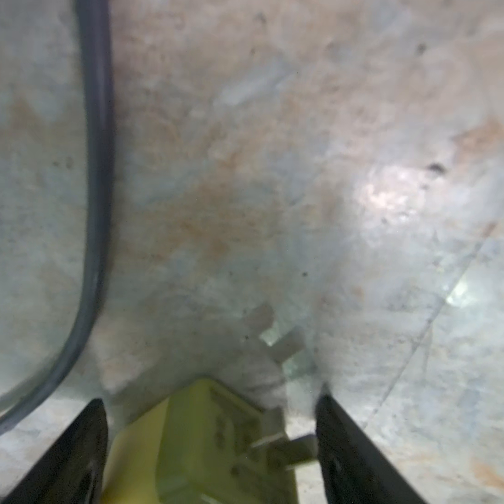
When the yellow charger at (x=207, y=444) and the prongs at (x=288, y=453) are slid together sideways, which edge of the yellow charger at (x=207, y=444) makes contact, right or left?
right
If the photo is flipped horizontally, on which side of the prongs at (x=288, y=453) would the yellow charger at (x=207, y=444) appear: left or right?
right
